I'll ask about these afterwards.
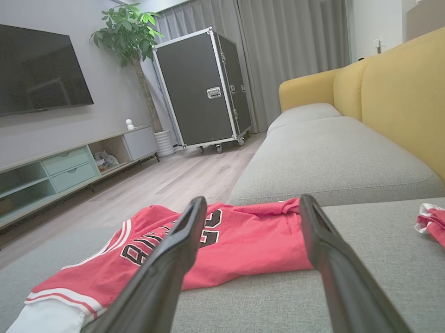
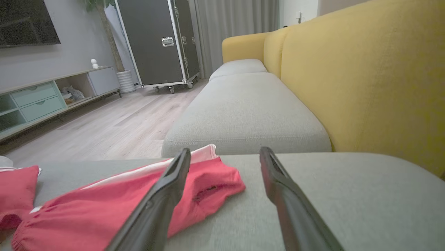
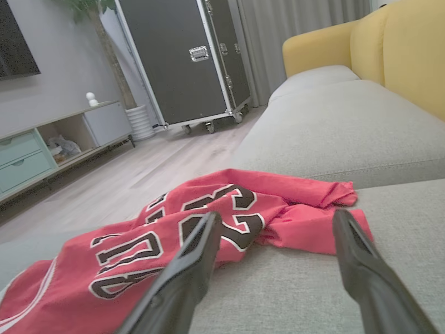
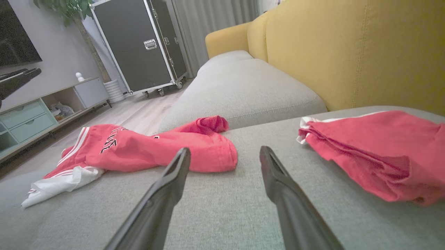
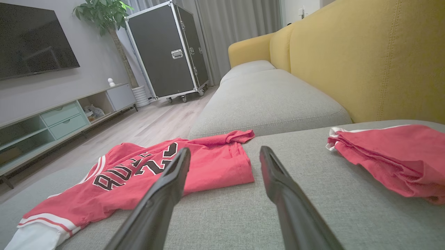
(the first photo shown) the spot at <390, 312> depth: 0.05 m
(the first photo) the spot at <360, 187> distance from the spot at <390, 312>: 0.54 m
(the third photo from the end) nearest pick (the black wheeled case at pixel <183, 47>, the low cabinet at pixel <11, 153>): the low cabinet
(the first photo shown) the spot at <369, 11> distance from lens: 1.92 m
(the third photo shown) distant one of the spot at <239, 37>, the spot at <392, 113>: the spot at <239, 37>
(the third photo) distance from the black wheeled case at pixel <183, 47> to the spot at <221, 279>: 2.55 m
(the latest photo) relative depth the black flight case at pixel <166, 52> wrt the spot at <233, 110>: 1.70 m
